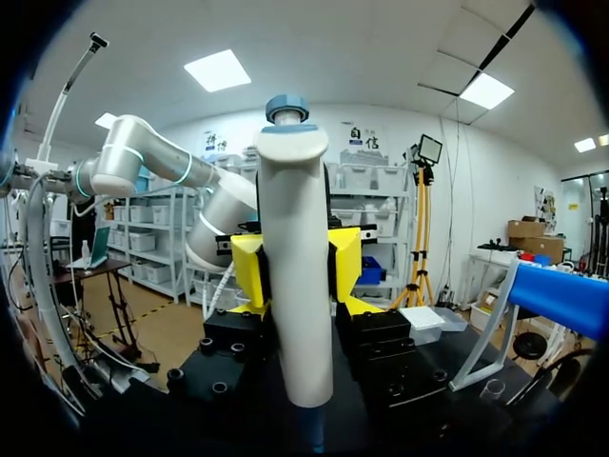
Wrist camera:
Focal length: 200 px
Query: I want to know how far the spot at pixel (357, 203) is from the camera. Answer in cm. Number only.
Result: 213.5
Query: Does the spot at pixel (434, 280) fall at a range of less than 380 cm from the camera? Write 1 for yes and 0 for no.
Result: 1
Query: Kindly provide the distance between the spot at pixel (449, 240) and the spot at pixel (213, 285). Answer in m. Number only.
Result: 2.868
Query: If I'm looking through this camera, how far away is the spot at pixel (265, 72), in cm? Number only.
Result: 168.5
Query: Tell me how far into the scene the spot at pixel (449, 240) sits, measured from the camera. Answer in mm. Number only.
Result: 2088
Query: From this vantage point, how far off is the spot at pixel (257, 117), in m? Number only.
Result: 2.413
